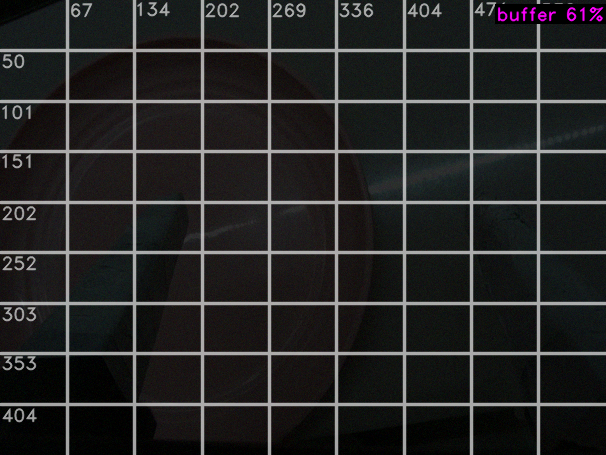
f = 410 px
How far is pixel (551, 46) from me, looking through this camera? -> 17.2 cm
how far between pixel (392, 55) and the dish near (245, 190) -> 9.3 cm
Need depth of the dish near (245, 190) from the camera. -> 19.3 cm
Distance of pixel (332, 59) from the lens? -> 19.3 cm
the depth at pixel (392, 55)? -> 18.7 cm
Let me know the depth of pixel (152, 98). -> 21.2 cm
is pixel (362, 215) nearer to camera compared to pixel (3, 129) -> yes
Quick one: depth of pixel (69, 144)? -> 21.9 cm
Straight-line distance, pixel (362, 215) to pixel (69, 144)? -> 16.7 cm
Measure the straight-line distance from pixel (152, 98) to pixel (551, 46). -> 19.0 cm
